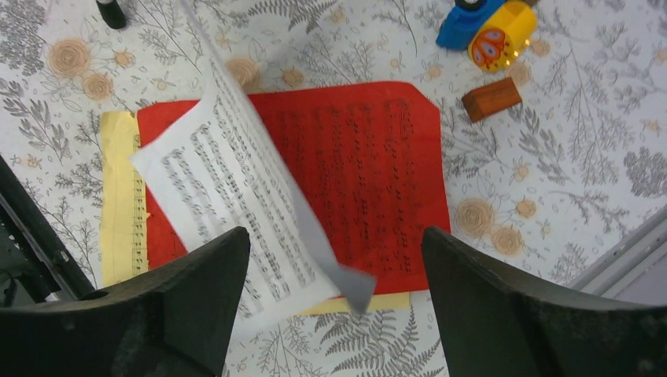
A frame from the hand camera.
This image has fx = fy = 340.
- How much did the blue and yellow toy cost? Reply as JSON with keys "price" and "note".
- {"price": null, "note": "can't tell the price from the photo"}
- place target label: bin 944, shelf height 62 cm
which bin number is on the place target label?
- The place target label says bin 944.
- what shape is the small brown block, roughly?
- rectangular block
- Would a 5 centimetres slot accommodate the small brown block at pixel (491, 98) widthwise?
- yes
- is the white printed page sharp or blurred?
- partly motion-blurred
